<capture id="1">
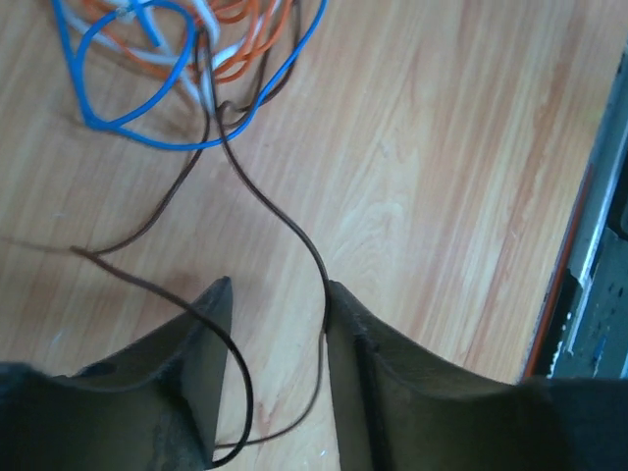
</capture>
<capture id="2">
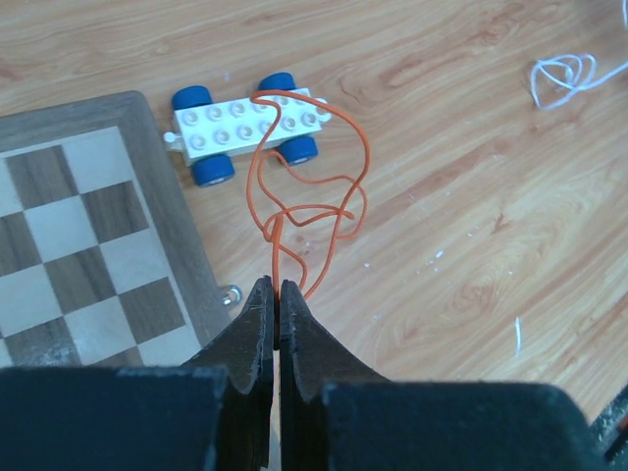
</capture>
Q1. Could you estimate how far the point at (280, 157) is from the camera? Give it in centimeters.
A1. 31.1 centimetres.

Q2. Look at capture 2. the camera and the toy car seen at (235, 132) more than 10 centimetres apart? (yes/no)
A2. Yes.

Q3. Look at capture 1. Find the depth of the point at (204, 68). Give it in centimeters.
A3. 15.1 centimetres.

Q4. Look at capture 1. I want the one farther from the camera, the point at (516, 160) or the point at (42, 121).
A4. The point at (516, 160).

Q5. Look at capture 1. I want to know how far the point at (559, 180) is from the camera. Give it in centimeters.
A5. 30.4 centimetres.

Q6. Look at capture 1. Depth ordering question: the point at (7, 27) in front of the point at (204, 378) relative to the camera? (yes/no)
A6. No.

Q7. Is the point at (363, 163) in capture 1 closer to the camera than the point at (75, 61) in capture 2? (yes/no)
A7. Yes.

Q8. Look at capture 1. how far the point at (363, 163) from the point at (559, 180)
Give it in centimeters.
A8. 17.9 centimetres.

